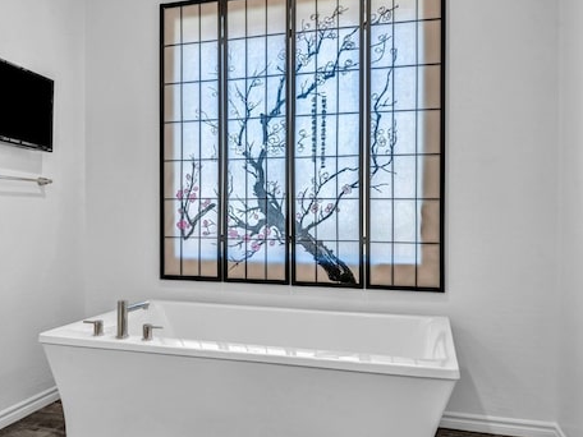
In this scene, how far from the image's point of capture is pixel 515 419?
2.63 meters

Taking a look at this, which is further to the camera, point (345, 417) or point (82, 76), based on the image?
point (82, 76)

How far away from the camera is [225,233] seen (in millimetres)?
3088

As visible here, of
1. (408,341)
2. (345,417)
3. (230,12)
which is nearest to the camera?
(345,417)

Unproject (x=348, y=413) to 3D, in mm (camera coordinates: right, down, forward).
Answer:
(217, 745, 1878)

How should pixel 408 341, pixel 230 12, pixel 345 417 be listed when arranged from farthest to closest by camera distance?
1. pixel 230 12
2. pixel 408 341
3. pixel 345 417

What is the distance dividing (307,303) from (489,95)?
1551mm

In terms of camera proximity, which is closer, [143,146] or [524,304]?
[524,304]

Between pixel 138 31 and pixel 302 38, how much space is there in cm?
113

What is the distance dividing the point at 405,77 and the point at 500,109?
0.54 meters

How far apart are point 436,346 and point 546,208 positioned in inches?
40.3

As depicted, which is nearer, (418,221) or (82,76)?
(418,221)

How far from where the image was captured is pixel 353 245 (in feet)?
9.42

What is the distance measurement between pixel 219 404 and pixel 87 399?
0.63 m

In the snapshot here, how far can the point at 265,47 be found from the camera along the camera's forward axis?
119 inches

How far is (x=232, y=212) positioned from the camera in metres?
3.08

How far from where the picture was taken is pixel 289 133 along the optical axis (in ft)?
9.74

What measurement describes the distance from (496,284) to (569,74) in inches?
43.8

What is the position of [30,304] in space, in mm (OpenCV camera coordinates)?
(-1541, 509, 2884)

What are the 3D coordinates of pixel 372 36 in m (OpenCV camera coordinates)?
(0.47, -1.04, 2.82)

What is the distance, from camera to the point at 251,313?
9.37 ft

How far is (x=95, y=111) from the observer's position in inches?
131

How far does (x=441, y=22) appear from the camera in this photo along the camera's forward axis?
2.71 m
